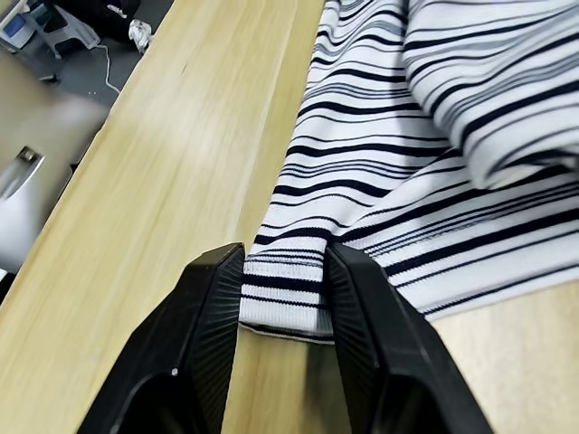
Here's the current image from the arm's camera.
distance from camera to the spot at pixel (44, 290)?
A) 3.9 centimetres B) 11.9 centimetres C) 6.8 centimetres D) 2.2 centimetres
B
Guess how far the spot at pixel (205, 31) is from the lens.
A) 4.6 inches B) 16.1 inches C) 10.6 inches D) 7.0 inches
D
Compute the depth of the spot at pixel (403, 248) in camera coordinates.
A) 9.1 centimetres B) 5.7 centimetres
A
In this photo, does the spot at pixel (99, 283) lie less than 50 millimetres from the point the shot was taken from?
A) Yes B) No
B
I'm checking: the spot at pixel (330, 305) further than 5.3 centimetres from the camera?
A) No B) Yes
B
